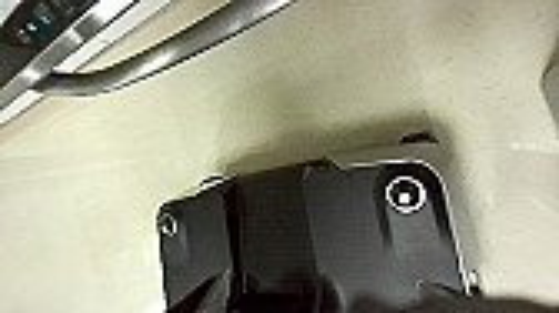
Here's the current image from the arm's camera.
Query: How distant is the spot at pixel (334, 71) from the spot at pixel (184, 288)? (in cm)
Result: 66.3 centimeters
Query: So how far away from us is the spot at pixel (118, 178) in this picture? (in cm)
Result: 127.0 centimeters
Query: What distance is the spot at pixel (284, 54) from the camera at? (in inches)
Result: 34.1 inches
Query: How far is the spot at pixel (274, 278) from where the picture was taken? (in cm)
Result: 62.4 centimeters
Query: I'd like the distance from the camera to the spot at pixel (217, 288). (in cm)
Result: 13.3 centimeters
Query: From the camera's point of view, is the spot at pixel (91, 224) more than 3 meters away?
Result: No
